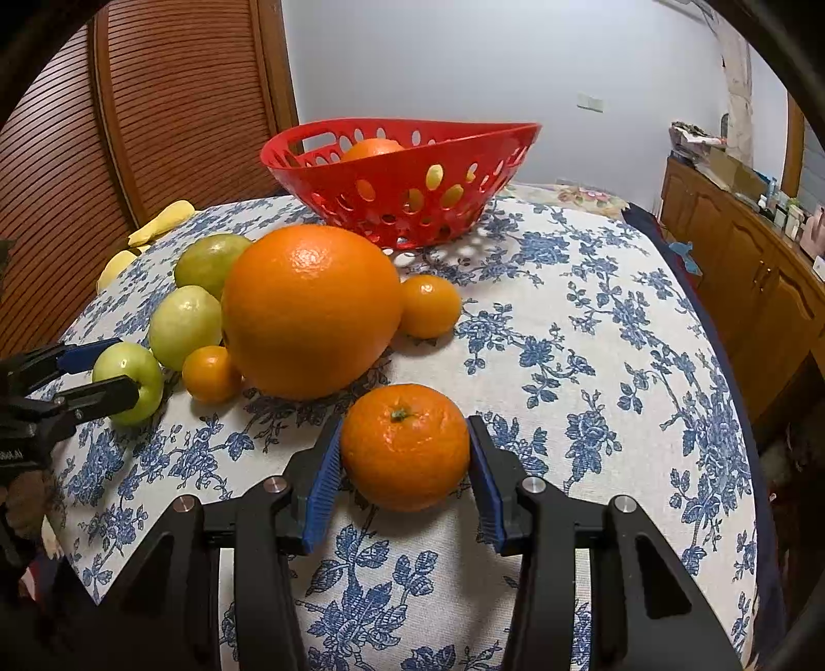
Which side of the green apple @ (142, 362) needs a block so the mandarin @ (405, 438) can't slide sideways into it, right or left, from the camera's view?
Right.
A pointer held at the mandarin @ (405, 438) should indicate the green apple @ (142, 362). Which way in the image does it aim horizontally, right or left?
Left.
